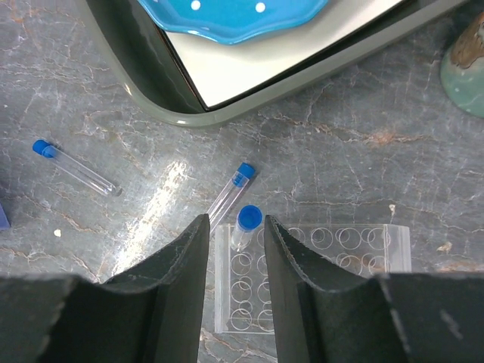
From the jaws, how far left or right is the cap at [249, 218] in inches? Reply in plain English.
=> Taken left-right from the claw, the cap at [249, 218] is located 0.3 in to the right.
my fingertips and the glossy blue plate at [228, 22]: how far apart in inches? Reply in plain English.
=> From the end effector fingertips to the glossy blue plate it is 5.9 in.
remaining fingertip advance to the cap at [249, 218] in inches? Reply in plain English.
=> The along-axis distance from the fingertips to the cap at [249, 218] works out to 0.4 in.
